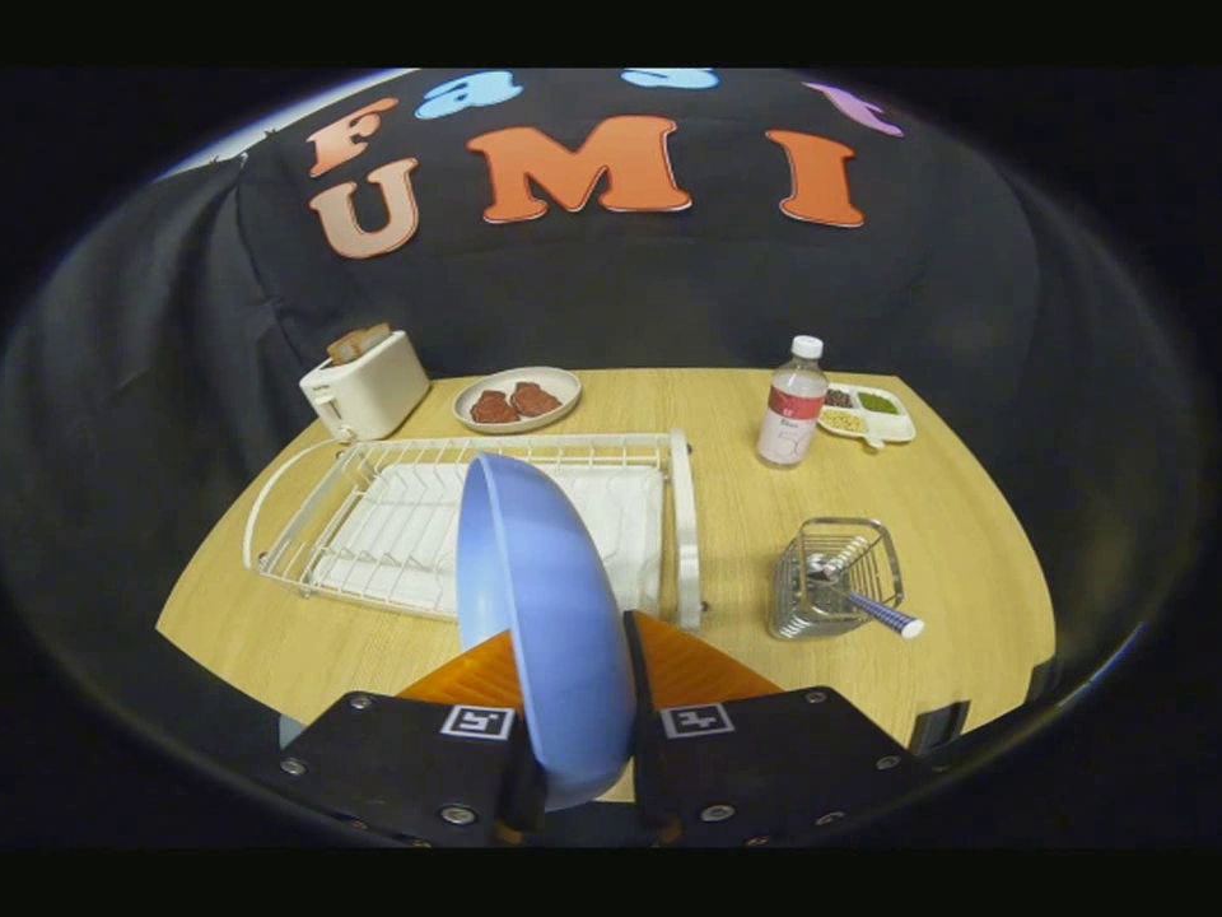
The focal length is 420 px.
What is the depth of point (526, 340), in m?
0.682
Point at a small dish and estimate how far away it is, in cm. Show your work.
Pixel: (556, 380)
Edges: (452, 408), (581, 392)
Size in the image = sqrt((581 - 452)**2 + (408 - 392)**2) = 130 px
Physical size ~ 19.5 cm
Depth = focal length * physical size / size in the image = 420 * 19.5 / 130 = 63.0 cm
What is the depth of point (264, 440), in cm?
80.9
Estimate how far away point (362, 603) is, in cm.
36.0
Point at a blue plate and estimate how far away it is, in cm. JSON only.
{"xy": [568, 692], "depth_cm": 7.7}
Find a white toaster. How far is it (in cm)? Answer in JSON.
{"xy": [364, 392], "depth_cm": 52.2}
